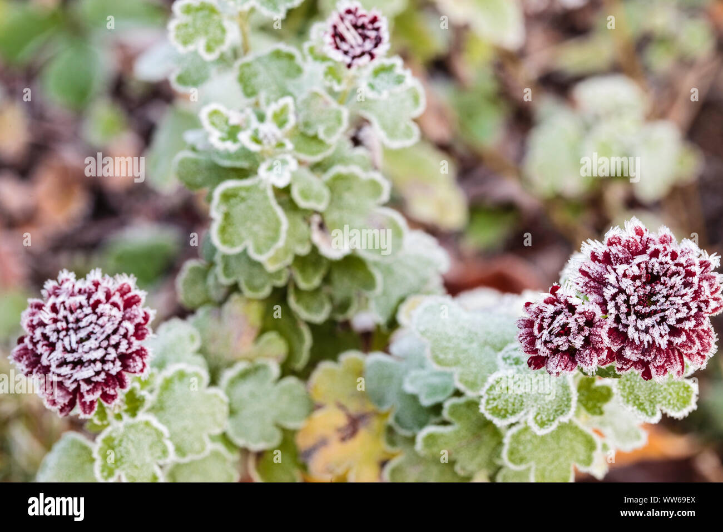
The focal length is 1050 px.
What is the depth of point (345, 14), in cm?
33.9
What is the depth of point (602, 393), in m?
0.339
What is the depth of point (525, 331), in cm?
31.8
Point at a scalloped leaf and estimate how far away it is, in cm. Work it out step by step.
Position in the image: (342, 424)
Opposite edges: (340, 356), (347, 479)
Size in pixels = √((347 − 340)² + (479 − 356)²) = 123 px
Actual size ≈ 4.6 cm
Distance = focal length × actual size / size in pixels = 1050 × 4.6 / 123 = 39.3 cm
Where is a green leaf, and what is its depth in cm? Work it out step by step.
Position in the image: (463, 339)
Opposite edges: (416, 309), (498, 363)
Size in pixels = √((498 − 416)² + (363 − 309)²) = 98 px
Actual size ≈ 3.3 cm
Distance = focal length × actual size / size in pixels = 1050 × 3.3 / 98 = 35.4 cm
